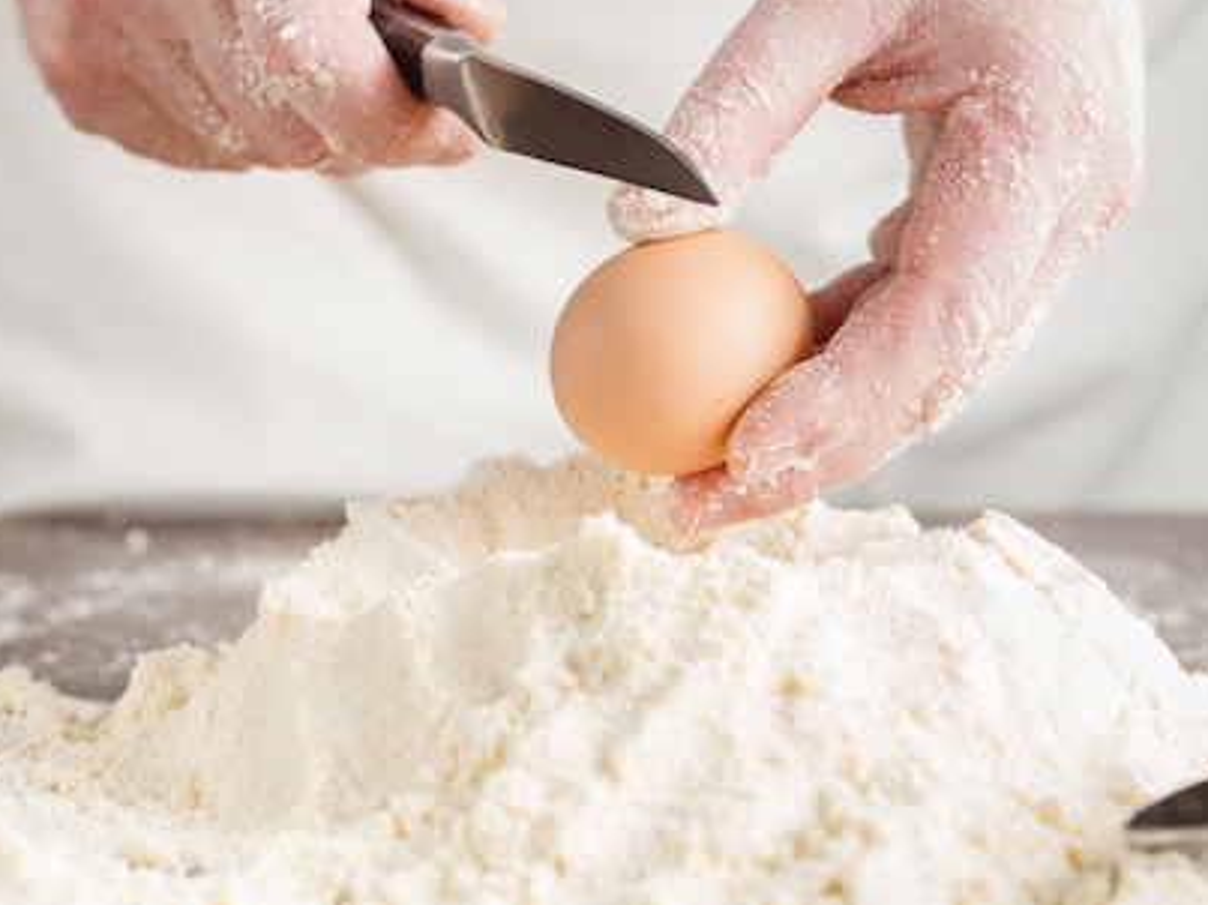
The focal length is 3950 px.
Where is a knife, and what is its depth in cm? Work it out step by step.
Pixel: (526, 106)
Endpoints: (373, 22), (714, 202)
Size in pixels = sqrt((714 - 373)^2 + (202 - 22)^2) = 386 px
Actual size: about 8.2 cm
Depth = focal length * actual size / size in pixels = 3950 * 8.2 / 386 = 83.9 cm
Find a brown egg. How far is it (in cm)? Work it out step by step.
Pixel: (675, 349)
Endpoints: (571, 427), (786, 265)
Size in pixels = sqrt((786 - 571)^2 + (427 - 265)^2) = 269 px
Actual size: about 5.7 cm
Depth = focal length * actual size / size in pixels = 3950 * 5.7 / 269 = 83.7 cm
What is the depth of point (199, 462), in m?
1.212
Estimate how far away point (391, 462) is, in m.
1.209
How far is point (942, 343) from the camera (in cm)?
83.9
